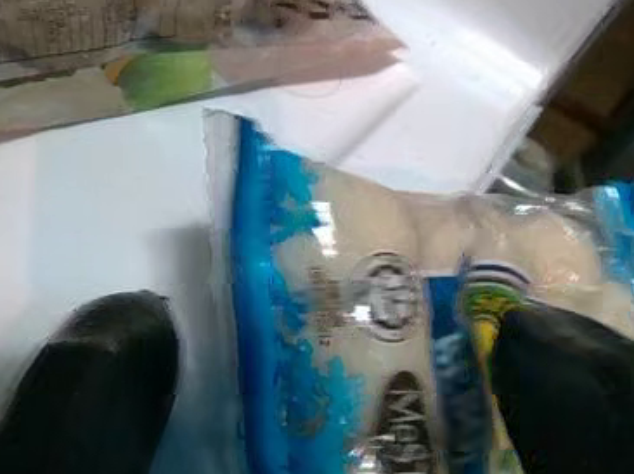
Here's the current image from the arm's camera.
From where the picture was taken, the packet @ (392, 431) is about 0.102 m away.
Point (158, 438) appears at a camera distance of 0.096 m.
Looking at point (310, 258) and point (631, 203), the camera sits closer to point (310, 258).
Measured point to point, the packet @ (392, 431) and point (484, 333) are 0.026 m apart.
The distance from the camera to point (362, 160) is 0.163 m.
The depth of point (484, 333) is 0.117 m.
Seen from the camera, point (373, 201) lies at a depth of 0.117 m.
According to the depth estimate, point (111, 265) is 0.115 m from the camera.
